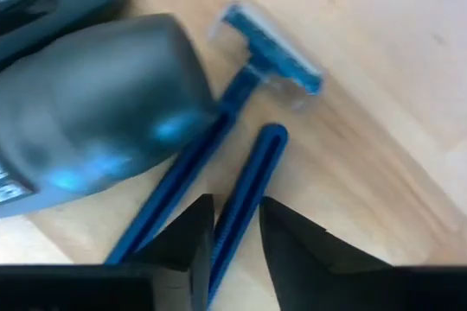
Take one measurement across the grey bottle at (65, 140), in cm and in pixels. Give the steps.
True size: about 4.1 cm
Edges: (27, 56), (89, 193)
Apparent size = sqrt((89 - 27)^2 + (193 - 56)^2) = 150 px
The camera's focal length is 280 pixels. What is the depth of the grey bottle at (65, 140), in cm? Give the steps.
Depth = focal length * true size / apparent size = 280 * 4.1 / 150 = 7.7 cm
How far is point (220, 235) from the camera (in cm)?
11.0
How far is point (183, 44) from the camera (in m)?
0.068
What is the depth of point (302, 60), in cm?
10.4
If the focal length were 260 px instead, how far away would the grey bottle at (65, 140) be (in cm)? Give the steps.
Depth = focal length * true size / apparent size = 260 * 4.1 / 150 = 7.1 cm
